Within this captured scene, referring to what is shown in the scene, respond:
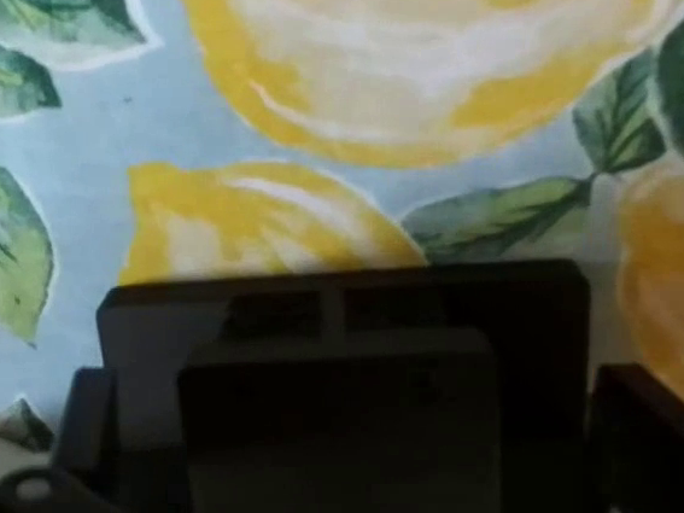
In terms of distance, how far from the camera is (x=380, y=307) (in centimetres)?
18.2

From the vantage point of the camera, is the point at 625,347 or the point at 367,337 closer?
the point at 367,337

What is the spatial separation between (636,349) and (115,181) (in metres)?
0.118

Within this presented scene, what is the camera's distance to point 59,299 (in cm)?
19.6

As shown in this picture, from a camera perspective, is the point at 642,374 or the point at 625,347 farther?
the point at 625,347

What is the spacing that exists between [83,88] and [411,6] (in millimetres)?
66

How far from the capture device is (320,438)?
162 millimetres

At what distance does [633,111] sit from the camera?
18.0 centimetres

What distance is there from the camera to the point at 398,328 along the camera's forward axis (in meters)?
0.176

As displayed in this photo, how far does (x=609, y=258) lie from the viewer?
0.194 meters

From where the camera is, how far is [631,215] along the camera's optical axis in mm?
189

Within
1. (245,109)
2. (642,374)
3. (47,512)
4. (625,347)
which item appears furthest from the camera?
(625,347)

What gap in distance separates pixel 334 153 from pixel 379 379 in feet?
0.164

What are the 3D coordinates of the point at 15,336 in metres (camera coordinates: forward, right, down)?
(0.200, -0.077, 0.019)

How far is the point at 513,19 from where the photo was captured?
0.172m

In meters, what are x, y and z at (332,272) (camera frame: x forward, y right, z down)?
(0.192, -0.002, 0.003)

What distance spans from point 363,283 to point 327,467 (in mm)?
40

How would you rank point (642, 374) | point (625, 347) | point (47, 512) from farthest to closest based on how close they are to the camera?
point (625, 347) → point (642, 374) → point (47, 512)

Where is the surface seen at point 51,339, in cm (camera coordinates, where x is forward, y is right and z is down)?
(20.1, -6.8, 2.0)

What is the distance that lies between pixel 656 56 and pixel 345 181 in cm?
6.1

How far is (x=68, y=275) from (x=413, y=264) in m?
0.076

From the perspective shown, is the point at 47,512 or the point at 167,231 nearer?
the point at 47,512

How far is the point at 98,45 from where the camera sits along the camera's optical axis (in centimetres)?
17.2
